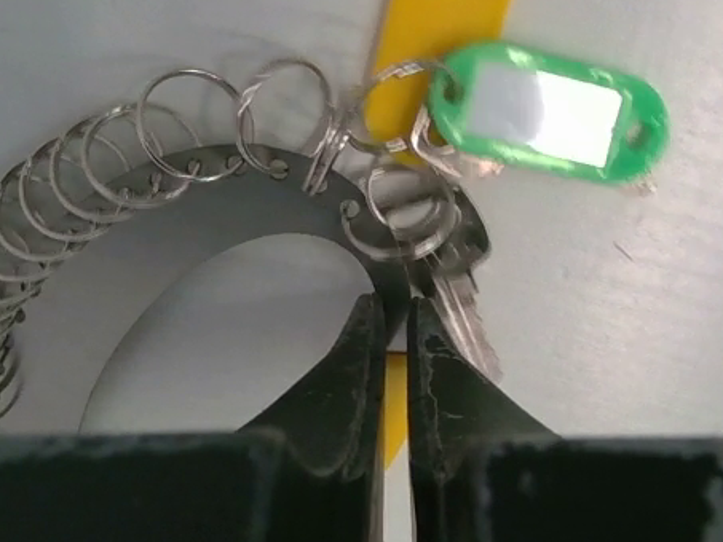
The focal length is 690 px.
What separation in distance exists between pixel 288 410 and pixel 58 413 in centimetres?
10.6

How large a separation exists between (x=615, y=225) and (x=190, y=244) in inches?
3.58

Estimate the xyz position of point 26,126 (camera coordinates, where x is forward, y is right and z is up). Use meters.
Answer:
(0.143, -0.068, 0.030)

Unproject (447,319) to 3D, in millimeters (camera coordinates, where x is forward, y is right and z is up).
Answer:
(150, 19, -10)

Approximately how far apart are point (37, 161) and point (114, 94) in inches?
0.86

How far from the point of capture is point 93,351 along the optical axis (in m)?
0.164

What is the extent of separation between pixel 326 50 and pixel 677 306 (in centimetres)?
9.5

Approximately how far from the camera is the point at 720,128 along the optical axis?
13.4 centimetres

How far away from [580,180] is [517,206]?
1.4 centimetres

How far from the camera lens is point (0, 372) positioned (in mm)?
165

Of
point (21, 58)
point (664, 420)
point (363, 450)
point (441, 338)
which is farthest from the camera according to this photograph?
point (664, 420)

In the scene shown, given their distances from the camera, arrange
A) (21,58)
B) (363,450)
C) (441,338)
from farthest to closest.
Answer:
(21,58)
(441,338)
(363,450)

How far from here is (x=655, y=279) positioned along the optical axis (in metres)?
0.148

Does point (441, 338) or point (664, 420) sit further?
point (664, 420)

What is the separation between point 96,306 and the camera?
158 mm

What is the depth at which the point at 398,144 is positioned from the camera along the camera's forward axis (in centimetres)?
13.8

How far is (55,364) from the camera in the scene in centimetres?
16.5

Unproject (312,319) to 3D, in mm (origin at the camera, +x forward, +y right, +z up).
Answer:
(157, -11, -11)

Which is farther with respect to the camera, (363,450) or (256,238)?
(256,238)

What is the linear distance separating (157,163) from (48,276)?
3.8 centimetres

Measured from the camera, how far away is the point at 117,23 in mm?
134

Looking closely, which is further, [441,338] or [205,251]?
[205,251]

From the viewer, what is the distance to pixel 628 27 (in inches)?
5.01
